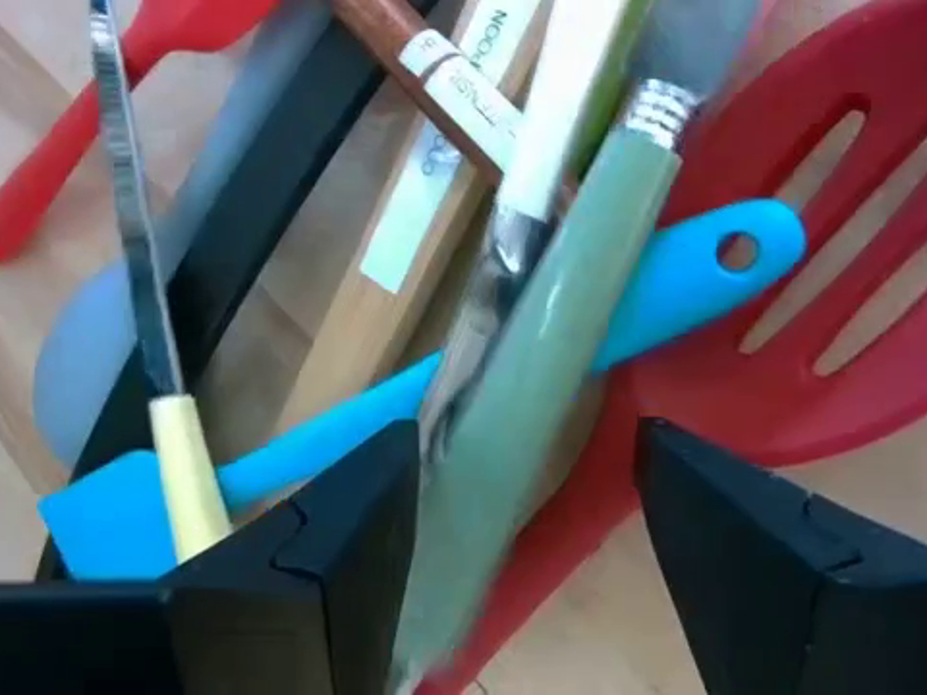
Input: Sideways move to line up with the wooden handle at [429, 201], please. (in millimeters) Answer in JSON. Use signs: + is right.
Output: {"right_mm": -21}
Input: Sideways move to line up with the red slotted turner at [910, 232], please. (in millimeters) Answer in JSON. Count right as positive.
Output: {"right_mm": 55}
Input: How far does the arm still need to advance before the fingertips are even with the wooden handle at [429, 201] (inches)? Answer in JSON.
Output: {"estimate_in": 1.3}
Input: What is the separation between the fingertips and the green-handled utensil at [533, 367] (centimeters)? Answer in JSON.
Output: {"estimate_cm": 1.7}
